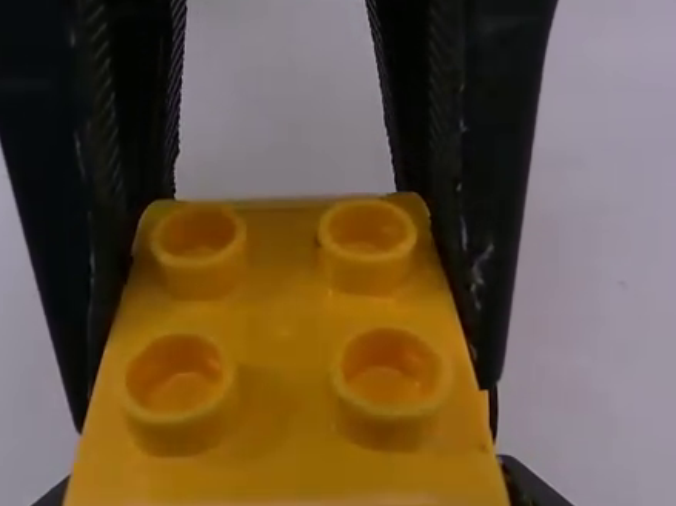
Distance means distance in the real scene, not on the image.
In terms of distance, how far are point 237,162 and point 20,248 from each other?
0.204 feet

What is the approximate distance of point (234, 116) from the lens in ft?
0.624

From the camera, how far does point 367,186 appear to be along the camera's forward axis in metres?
0.165

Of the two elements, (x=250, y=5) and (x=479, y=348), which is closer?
(x=479, y=348)

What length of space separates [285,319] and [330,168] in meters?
0.113

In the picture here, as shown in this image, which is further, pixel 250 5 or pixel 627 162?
pixel 250 5

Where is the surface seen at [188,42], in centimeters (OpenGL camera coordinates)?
(-5.7, 8.0, -22.8)

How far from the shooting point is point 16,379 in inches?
4.56

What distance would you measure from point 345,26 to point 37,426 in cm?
18.8

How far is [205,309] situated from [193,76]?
16.2 cm

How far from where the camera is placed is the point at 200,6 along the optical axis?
252 mm

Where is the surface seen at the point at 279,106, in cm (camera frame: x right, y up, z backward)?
(-1.9, 4.7, -19.5)

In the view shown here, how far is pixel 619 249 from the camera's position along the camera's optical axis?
0.493ft

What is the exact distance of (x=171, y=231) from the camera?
7.1 centimetres

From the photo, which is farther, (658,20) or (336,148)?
(658,20)

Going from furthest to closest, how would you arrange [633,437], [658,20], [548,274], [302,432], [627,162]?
[658,20]
[627,162]
[548,274]
[633,437]
[302,432]

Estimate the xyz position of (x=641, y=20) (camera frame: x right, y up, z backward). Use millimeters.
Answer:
(120, 92, -250)

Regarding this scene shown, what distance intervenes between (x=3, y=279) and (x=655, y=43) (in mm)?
235

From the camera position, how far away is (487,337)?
0.205 ft

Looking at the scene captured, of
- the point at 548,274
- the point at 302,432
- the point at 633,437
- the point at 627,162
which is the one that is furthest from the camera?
the point at 627,162

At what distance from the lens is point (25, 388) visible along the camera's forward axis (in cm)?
11.4

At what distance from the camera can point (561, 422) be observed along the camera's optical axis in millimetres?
114

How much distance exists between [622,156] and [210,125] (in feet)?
0.400
